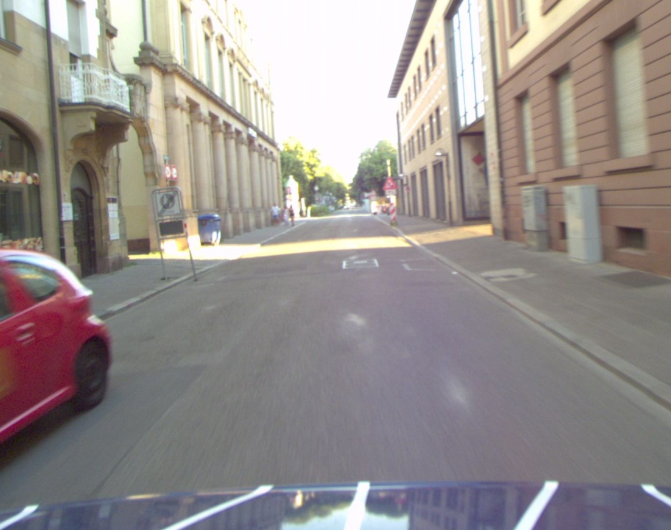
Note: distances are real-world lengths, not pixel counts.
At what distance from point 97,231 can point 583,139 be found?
40.4ft

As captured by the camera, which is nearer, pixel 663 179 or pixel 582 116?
pixel 663 179

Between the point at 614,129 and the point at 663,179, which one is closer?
the point at 663,179

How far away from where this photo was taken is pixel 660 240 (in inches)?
318

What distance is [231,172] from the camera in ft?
105

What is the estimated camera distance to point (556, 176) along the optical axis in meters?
12.0

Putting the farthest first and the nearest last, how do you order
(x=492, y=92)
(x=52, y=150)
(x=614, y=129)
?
1. (x=492, y=92)
2. (x=52, y=150)
3. (x=614, y=129)

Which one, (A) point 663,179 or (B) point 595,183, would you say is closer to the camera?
(A) point 663,179

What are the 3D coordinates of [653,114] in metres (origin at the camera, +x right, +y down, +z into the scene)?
(4.78, -2.26, 7.90)

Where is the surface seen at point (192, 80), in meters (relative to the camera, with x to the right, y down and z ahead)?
(-5.99, -7.81, 23.04)

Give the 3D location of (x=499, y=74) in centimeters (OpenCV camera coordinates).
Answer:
(494, -573, 1587)

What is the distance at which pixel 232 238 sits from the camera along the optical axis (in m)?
29.2

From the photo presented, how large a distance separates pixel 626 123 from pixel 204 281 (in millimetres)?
10164

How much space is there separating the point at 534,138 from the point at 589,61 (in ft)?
11.8

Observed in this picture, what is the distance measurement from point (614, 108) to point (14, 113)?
11.6 meters

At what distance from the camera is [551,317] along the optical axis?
7.16m

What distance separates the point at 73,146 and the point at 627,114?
40.2ft

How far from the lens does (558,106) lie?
11990 millimetres

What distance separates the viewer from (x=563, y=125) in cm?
1197

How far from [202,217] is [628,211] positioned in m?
19.8

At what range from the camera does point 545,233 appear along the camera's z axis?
42.0 ft

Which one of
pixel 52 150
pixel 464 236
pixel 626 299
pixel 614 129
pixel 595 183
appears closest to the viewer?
pixel 626 299

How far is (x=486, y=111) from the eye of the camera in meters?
17.9
